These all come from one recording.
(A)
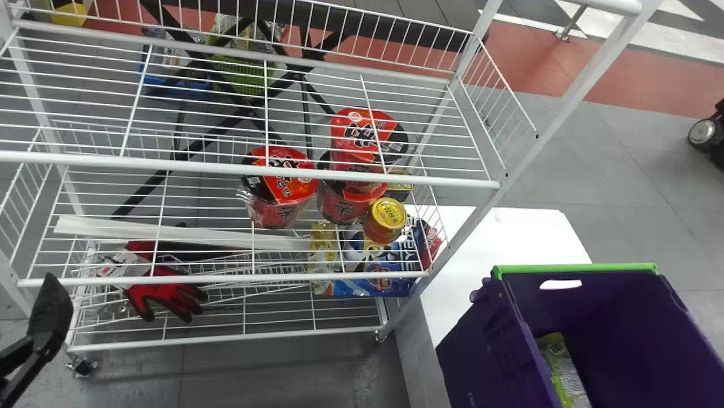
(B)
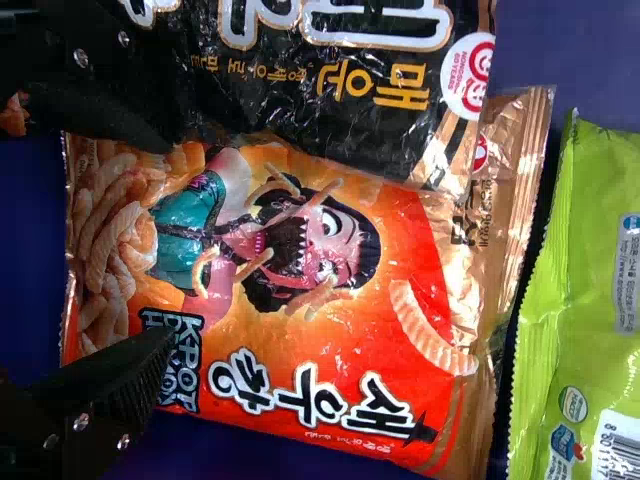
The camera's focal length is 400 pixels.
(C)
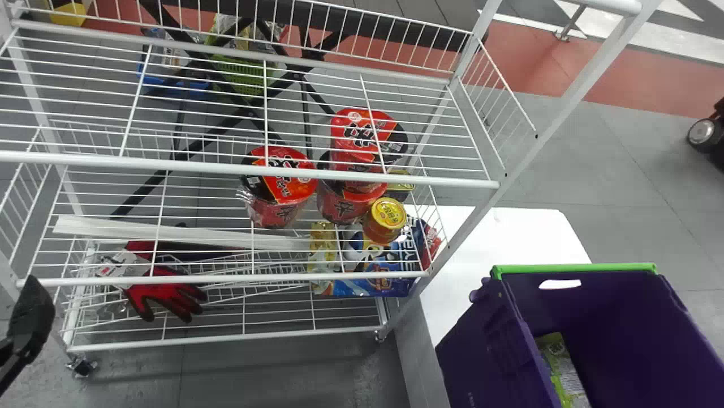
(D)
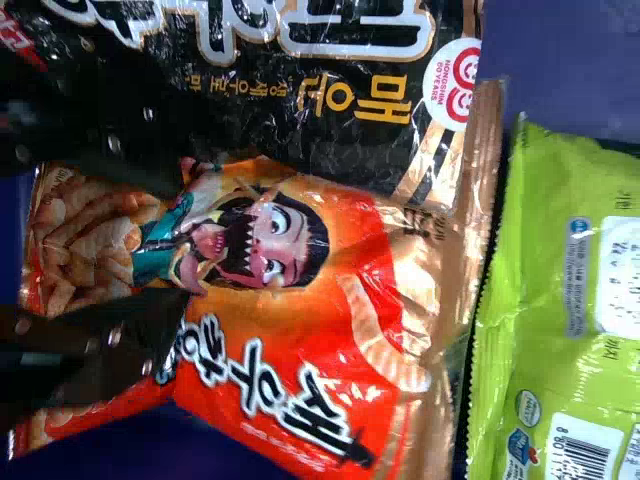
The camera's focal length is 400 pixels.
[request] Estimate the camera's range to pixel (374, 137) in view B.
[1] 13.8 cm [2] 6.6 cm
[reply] [1] 13.8 cm
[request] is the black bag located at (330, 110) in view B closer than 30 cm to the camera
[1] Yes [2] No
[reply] [1] Yes
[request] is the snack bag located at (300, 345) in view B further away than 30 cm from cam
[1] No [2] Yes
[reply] [1] No
